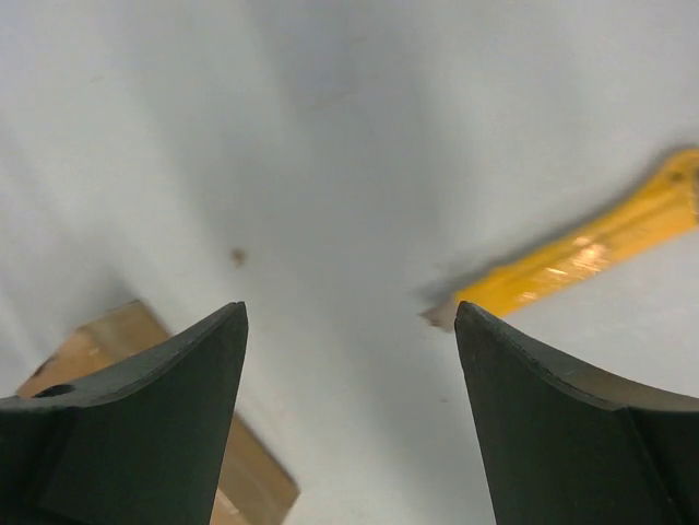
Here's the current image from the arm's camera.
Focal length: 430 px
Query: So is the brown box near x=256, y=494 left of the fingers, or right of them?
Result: left
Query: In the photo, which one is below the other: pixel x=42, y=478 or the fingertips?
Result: pixel x=42, y=478
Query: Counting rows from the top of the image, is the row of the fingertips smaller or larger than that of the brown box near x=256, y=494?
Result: smaller
